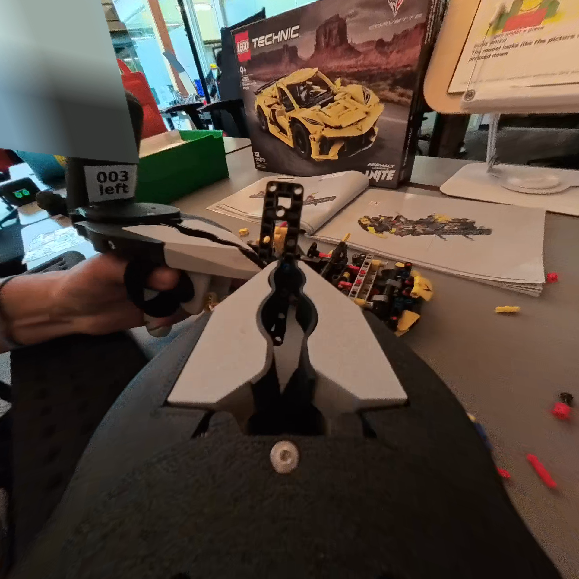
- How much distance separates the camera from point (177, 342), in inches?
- It's about 3.2 inches away.
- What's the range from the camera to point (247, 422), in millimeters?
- 180 millimeters from the camera.
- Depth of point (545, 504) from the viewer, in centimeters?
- 13.2 centimeters from the camera.
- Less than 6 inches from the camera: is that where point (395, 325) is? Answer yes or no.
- no
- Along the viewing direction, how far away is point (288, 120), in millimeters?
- 513 millimeters.
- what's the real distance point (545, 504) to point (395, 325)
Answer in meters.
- Looks like 0.126 meters.
